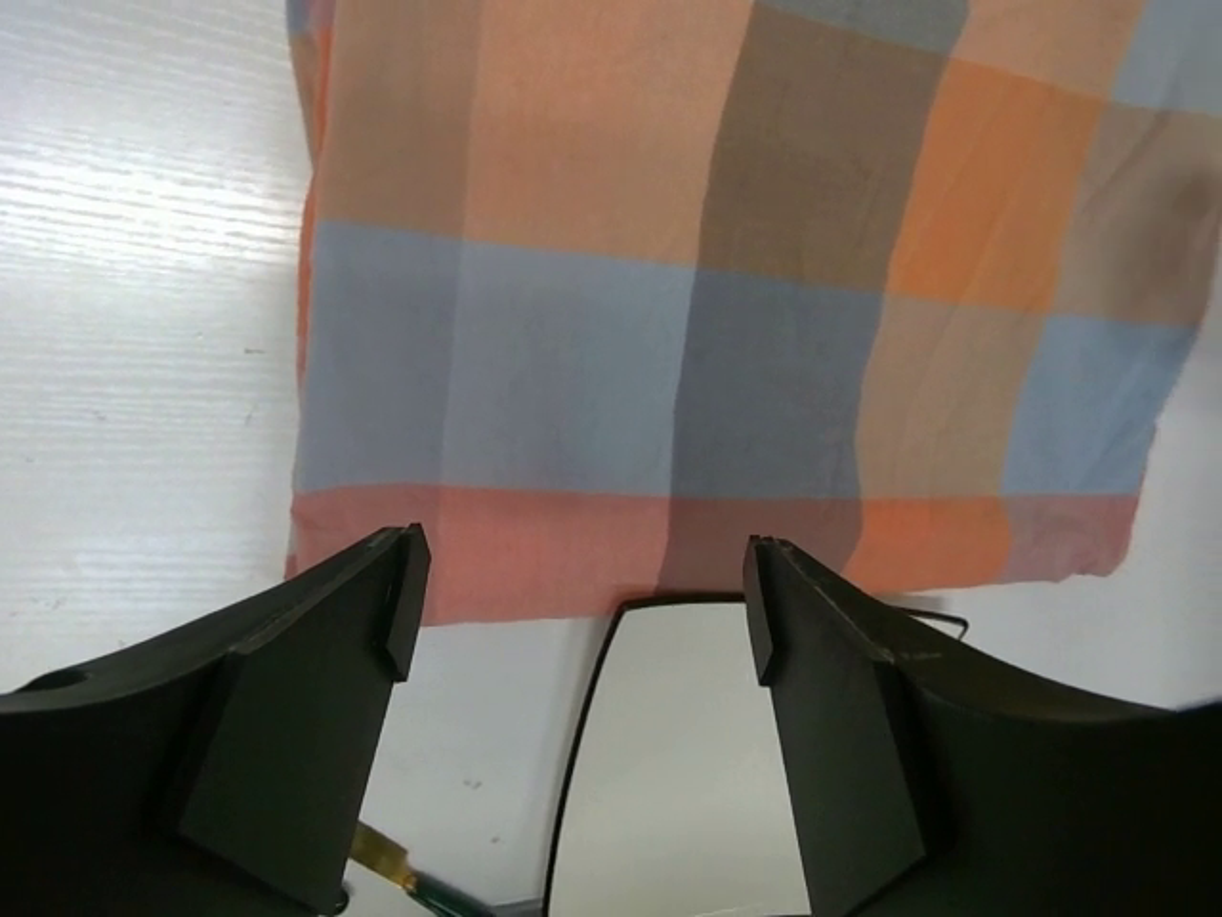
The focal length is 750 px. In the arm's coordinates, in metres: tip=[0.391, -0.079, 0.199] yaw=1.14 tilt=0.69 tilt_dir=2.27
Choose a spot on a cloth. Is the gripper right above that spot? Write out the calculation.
Cloth: pixel (676, 277)
Spot straight below the gripper: (460, 400)
Gap right in the image ≈ 0.093 m
Gap up in the image ≈ 0.048 m
Image right, in the arm's axes = (cos(yaw), sin(yaw)) = (cos(1.14), sin(1.14)) = (0.418, 0.909)
Image up, in the arm's axes = (-sin(yaw), cos(yaw)) = (-0.909, 0.418)
Move = gap right × image right + gap up × image up = 0.093 × (0.418, 0.909) + 0.048 × (-0.909, 0.418) = (-0.005, 0.105) m
Goal = tip + move = (0.391, -0.079) + (-0.005, 0.105) = (0.386, 0.026) m
Length of the move = √((-0.005)² + 0.105²) = 0.105 m
Lined up (within 0.02 m)? 0.105 ≥ 0.02, so no
